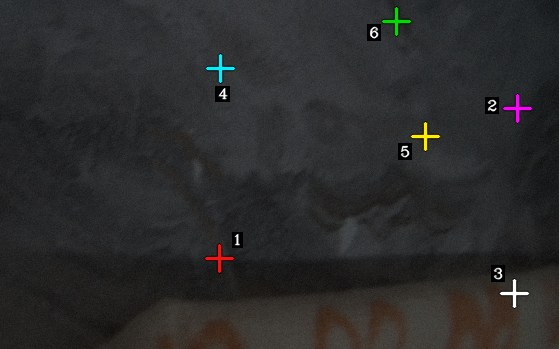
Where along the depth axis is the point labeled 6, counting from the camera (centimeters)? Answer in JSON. {"answer_cm": 20.0}
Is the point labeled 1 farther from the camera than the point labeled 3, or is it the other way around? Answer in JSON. {"answer": "point labeled 3"}
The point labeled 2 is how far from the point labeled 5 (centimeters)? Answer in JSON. {"answer_cm": 6.8}
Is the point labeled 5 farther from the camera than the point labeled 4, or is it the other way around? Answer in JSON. {"answer": "point labeled 5"}
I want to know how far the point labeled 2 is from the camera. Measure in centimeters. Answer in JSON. {"answer_cm": 24.6}
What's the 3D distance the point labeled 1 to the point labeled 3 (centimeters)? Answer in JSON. {"answer_cm": 12.6}
